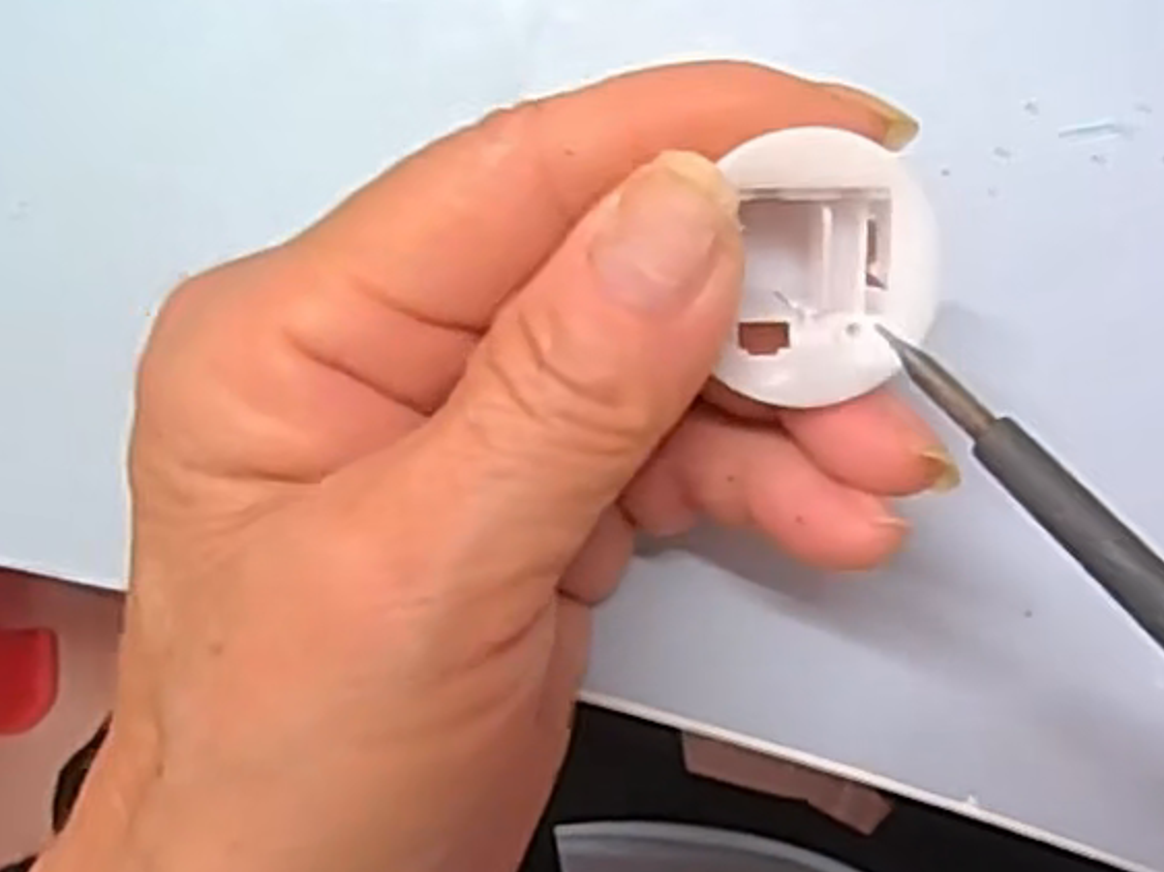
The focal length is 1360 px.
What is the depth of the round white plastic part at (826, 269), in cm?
16.4
